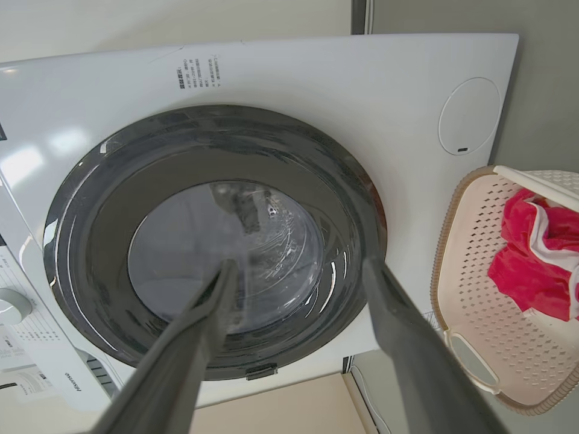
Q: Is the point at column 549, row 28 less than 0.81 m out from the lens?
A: Yes.
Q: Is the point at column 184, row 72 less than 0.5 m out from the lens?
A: Yes.
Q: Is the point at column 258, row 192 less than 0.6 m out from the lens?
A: Yes.
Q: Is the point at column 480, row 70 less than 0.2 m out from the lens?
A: No.
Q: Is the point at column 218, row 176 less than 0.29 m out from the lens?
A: No.
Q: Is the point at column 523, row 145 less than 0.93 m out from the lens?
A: Yes.
